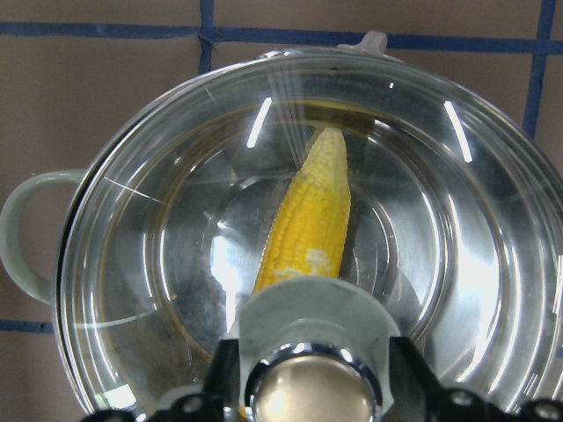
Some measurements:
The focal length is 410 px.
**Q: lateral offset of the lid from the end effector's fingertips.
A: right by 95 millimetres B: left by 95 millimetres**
A: right by 95 millimetres

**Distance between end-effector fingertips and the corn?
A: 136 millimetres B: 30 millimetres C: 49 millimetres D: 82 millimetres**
D: 82 millimetres

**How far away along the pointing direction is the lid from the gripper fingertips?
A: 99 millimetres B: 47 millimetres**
A: 99 millimetres

